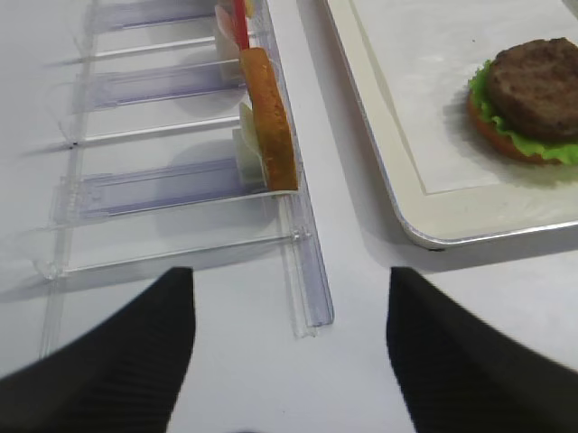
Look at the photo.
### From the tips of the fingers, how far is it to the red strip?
11.0 in.

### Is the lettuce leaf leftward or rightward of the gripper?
Right.

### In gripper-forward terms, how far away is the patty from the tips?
9.1 in.

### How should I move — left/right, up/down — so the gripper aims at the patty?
7.1 in right, then 1.3 in up.

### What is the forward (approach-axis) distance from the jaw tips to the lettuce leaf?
7.8 in.

